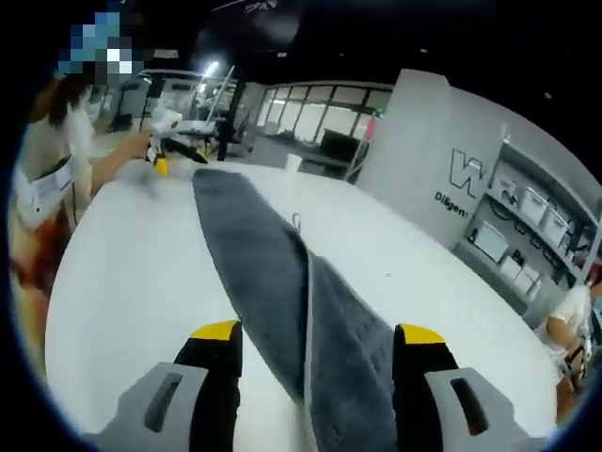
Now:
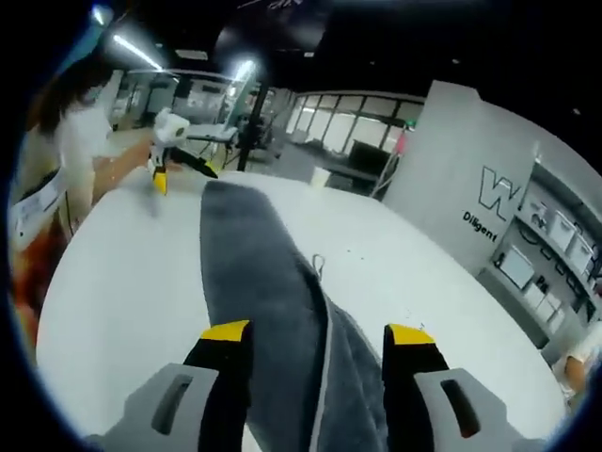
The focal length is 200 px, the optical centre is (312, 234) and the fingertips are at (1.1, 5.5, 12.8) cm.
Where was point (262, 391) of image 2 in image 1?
[262, 331]
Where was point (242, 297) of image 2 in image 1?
[241, 254]
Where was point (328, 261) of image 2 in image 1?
[307, 223]
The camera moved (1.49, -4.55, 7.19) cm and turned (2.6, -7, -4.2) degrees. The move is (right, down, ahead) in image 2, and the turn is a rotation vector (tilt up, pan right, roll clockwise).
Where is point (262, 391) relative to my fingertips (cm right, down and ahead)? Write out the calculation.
Match in image 1: (262, 331)
Lens distortion: too large to triangulate
Depth ≈ 14.0 cm
Right of the camera ≈ -4.6 cm
Down from the camera ≈ 14.6 cm
From the fingertips = (right, down, depth) − fingertips = (-4.6, 14.6, 14.0) − (1.1, 5.5, 12.8) = (-5.7, 9.1, 1.2) cm
Would the fingertips close on that exact spot? no
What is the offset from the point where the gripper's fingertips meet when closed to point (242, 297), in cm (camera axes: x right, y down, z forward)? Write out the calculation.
Match in image 1: (241, 254)
Lens distortion: too large to triangulate
Depth ≈ 23.2 cm
Right of the camera ≈ -8.8 cm
Down from the camera ≈ 7.8 cm
From the fingertips = (right, down, depth) − fingertips = (-8.8, 7.8, 23.2) − (1.1, 5.5, 12.8) = (-9.9, 2.3, 10.4) cm
Would the fingertips close on that exact spot? no
